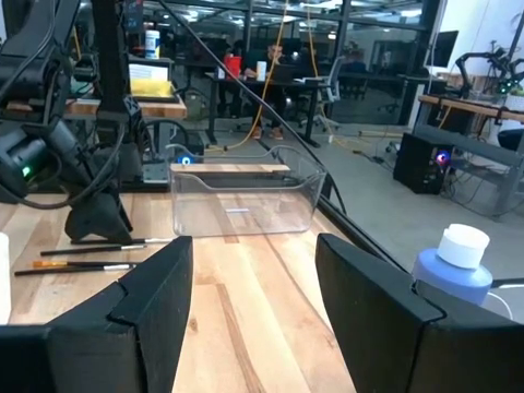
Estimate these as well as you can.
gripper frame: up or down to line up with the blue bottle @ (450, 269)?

Down.

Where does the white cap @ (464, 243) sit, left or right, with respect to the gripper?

Right.

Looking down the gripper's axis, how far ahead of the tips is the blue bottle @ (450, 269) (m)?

0.121 m.

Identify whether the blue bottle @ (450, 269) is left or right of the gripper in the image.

Right.

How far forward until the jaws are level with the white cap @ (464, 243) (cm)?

12.0 cm.

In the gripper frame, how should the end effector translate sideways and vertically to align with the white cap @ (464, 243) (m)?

Right 0.152 m; down 0.062 m.

